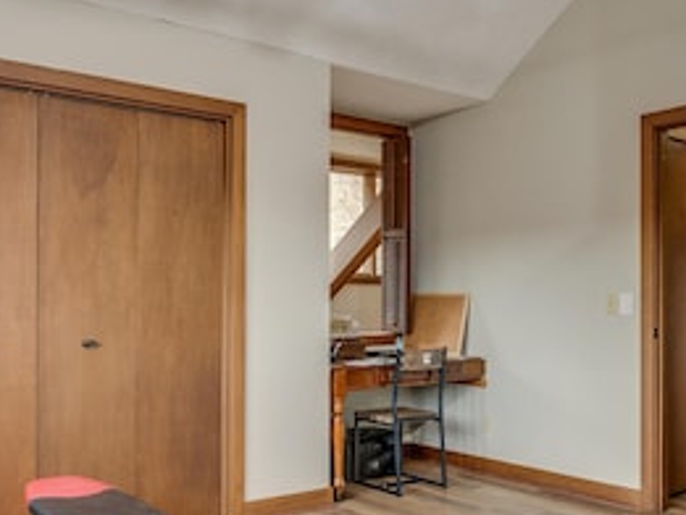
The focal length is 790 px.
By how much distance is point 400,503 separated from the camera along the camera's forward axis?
454 cm

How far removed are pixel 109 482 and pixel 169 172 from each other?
1584 millimetres

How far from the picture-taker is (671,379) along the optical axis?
14.9ft

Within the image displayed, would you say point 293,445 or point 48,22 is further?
point 293,445

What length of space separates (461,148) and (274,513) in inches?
113

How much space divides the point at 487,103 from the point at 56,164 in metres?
2.96

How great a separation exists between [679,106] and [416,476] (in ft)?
9.09

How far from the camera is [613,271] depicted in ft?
15.1

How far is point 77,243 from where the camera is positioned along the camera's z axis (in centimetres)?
379

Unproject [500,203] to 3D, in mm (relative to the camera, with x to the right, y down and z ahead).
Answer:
(1069, -348, 5352)

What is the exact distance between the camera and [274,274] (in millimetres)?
4345

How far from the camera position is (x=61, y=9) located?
3740 mm

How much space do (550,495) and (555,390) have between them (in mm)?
651

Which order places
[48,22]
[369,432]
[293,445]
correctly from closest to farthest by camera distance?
[48,22] < [293,445] < [369,432]

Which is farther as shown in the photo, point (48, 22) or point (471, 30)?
point (471, 30)

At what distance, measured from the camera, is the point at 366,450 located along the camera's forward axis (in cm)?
515

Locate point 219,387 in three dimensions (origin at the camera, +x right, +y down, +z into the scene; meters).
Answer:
(-0.66, 0.71, 4.20)

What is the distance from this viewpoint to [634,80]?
4.59m

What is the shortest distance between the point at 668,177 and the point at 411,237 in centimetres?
198

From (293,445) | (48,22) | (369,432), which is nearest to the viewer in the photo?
(48,22)

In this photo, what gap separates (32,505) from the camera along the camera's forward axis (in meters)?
2.73

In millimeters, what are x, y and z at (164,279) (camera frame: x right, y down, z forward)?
(-909, 125, 4050)
